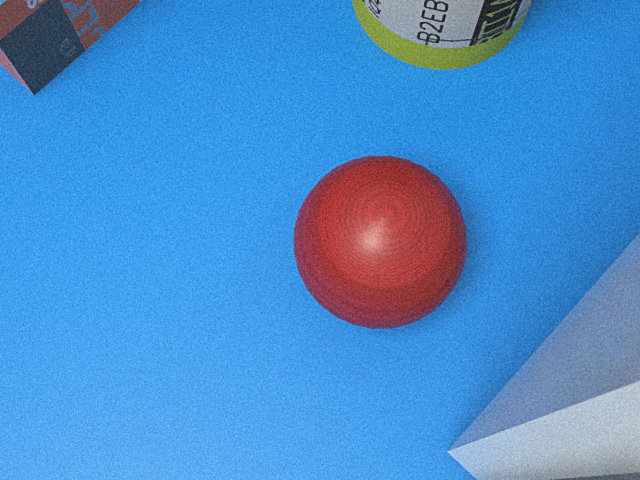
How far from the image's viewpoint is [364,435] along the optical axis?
25.7cm

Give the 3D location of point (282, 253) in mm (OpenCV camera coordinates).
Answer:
(-12, 4, 274)

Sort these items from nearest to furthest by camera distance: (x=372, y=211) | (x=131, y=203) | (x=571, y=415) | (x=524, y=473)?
(x=571, y=415) < (x=524, y=473) < (x=372, y=211) < (x=131, y=203)

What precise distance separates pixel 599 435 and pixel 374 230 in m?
0.10

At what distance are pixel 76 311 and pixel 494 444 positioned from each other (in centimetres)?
14.1

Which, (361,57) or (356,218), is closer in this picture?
(356,218)

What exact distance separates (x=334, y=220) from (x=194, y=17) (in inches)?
4.44

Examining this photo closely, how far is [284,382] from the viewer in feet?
0.86

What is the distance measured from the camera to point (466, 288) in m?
0.27

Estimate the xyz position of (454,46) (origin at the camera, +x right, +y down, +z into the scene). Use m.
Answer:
(0.044, -0.063, 0.278)

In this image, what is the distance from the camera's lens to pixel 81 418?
259 mm

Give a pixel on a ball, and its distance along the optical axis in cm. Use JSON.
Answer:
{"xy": [380, 242], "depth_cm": 22.3}

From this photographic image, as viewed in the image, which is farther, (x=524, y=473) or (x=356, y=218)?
(x=356, y=218)

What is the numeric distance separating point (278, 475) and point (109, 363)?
6.3 centimetres

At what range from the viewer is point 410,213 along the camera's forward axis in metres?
0.23

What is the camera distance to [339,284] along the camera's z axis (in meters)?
0.23

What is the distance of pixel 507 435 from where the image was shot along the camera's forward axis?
17.7cm

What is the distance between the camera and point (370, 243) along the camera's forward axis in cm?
22.4
